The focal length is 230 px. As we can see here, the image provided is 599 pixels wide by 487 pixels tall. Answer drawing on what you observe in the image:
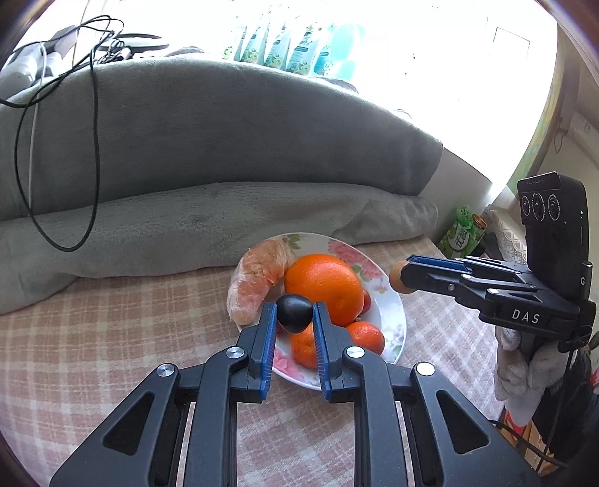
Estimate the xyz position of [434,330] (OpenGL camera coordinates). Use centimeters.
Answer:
(19.1, -11.3, -25.8)

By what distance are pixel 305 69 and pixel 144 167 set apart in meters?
0.540

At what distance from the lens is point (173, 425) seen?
0.163 feet

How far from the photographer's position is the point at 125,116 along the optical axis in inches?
5.22

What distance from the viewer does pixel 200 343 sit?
178mm

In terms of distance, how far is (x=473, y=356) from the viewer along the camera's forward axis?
0.777 ft

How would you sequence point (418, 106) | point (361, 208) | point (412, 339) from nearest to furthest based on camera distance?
point (412, 339) < point (361, 208) < point (418, 106)

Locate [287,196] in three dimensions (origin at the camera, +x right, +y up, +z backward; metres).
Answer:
(-0.007, 0.058, -0.258)

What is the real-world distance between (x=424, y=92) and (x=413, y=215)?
4.574 feet

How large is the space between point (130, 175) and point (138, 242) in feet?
0.218

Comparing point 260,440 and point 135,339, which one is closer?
point 260,440

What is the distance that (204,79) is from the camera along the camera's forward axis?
0.483 ft

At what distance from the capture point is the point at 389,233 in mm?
353

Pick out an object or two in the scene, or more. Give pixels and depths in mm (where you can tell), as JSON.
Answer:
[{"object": "black cable", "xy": [94, 131]}, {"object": "flowered plate", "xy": [389, 300], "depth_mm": 241}, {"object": "peeled citrus segment", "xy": [258, 281], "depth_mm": 182}, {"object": "checked tablecloth", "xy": [112, 337], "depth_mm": 146}, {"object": "green packet", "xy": [462, 232], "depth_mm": 609}, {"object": "small dark fruit", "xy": [295, 317], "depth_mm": 120}]

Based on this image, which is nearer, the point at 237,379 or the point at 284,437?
the point at 237,379

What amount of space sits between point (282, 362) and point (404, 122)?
1.134 feet

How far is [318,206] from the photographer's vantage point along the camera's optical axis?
28.2 cm

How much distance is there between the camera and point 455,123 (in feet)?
4.556
